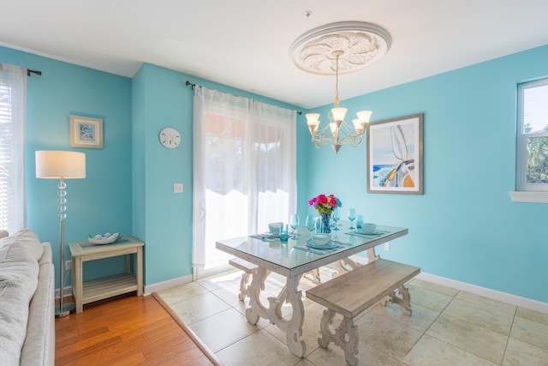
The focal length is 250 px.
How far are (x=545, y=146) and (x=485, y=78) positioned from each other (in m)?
0.87

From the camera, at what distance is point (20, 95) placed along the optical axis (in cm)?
238

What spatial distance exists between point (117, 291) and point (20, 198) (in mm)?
1262

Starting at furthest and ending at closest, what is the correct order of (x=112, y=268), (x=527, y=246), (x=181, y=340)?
(x=112, y=268)
(x=527, y=246)
(x=181, y=340)

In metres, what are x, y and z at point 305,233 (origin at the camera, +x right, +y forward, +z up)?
(0.30, 2.41, -0.49)

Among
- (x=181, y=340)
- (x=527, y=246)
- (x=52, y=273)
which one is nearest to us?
(x=52, y=273)

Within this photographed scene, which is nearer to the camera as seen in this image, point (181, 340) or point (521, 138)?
point (181, 340)

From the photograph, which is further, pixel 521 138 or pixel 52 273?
pixel 521 138

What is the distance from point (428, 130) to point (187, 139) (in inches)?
116

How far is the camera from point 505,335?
6.53 feet

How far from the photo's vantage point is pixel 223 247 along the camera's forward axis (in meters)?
2.02

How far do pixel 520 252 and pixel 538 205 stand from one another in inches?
19.3

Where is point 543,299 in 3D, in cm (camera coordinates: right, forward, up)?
(254, 233, -110)

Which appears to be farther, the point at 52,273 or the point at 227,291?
the point at 227,291

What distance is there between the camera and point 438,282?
296 cm

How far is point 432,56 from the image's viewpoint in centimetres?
251

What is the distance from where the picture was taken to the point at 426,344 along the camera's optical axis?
1890 mm

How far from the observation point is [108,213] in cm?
292

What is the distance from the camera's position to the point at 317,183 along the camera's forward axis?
435cm

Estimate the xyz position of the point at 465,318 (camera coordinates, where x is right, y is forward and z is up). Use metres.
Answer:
(1.73, 2.24, -1.23)

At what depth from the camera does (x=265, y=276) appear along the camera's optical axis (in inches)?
85.5

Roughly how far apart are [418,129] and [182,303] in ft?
11.1

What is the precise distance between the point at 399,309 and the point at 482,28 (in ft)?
8.46
